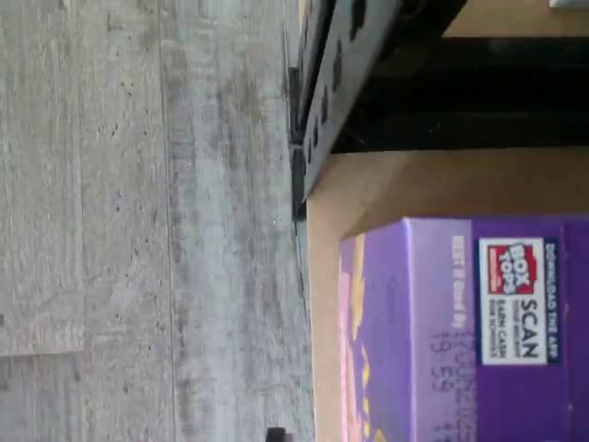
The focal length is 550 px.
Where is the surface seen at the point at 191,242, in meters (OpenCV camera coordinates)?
(-0.076, 0.008, 0.379)

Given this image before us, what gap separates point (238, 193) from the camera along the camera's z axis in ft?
1.259

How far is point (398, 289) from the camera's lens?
5.28 inches

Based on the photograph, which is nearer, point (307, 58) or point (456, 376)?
point (456, 376)

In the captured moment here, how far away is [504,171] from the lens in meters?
0.318

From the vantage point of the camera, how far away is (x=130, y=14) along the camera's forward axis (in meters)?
0.386

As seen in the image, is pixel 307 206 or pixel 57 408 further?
pixel 57 408

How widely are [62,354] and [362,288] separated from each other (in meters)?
0.250

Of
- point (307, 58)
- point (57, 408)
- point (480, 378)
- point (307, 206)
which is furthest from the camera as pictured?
point (57, 408)

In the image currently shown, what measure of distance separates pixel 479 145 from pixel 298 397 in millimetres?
201

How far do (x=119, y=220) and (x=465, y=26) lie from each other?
0.820ft

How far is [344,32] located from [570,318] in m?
0.082

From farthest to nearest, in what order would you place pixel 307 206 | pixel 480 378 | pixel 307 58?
pixel 307 206, pixel 307 58, pixel 480 378

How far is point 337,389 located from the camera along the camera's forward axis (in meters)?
0.305

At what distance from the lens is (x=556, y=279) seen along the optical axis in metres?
0.115

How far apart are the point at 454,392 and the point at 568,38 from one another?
0.706 feet

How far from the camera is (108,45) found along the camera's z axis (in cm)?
38.4

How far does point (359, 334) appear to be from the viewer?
0.211m

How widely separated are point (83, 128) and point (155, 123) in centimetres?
4.8

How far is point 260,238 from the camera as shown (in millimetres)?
383

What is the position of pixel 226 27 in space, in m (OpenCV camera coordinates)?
(-0.053, -0.143, 0.391)

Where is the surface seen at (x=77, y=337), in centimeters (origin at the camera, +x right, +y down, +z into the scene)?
(-14.8, 7.0, 36.8)

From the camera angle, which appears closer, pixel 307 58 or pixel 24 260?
pixel 307 58
